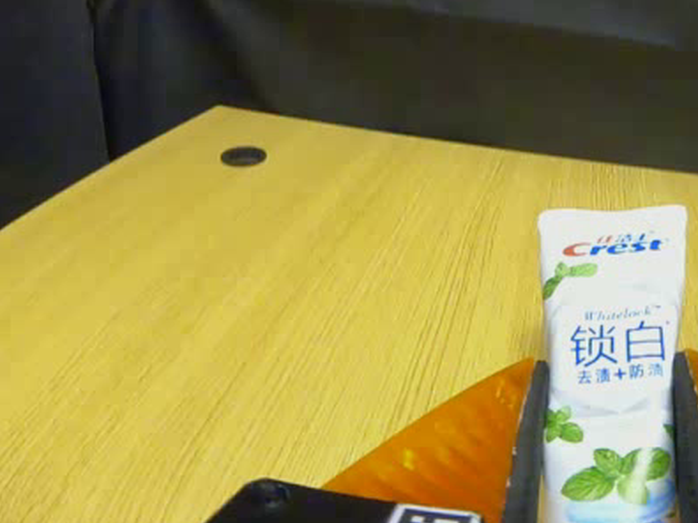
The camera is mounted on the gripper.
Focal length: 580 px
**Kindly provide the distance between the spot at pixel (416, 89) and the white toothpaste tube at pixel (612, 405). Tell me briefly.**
Around 57 cm.

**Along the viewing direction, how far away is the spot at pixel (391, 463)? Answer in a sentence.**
The depth is 11 cm.

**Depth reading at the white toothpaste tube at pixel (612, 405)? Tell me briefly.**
Estimated at 12 cm.

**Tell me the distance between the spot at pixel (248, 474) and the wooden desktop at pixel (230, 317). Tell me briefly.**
Looks like 14 cm.

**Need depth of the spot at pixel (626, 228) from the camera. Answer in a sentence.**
I'd say 13 cm.

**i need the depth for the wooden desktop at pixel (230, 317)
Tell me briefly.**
About 40 cm from the camera.

